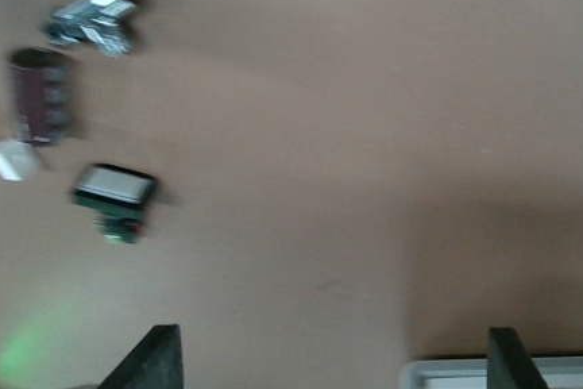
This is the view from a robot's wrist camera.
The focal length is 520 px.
Someone sharing the camera's viewpoint is told to glance toward the white curved clip. With 12 o'clock straight ahead, should they glance nearer 3 o'clock or 9 o'clock? Format: JSON
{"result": "9 o'clock"}
If you rotated this photo by 180 degrees, would the white curved clip be the higher of the two, compared with the dark cylinder at <37, 70>? Format: JSON
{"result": "yes"}
Reading the image from its top edge downward, does the dark cylinder at <37, 70> come before the white curved clip? Format: JSON
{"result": "yes"}
Moving the white curved clip away from the photo's centre by pushing: which side is the pusher on, right or left? Format: JSON
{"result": "right"}
In photo terms, if a rope tied to the dark cylinder at <37, 70> is pulled rightwards, does the dark cylinder at <37, 70> move toward the centre or away from the centre? Format: JSON
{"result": "toward the centre"}
